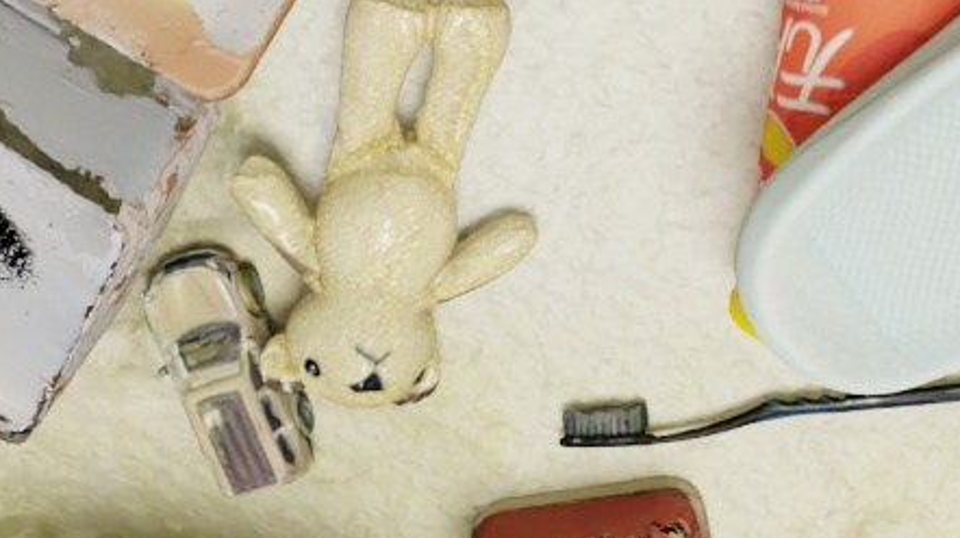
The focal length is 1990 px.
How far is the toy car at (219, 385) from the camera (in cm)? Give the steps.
Endpoints: (179, 248), (280, 485)
True span ≈ 9.1 cm
Apparent span = √((280 - 179)² + (485 - 248)²) = 258 px
Distance from the camera = focal length × true span / apparent span = 1990 × 9.1 / 258 = 70.2 cm
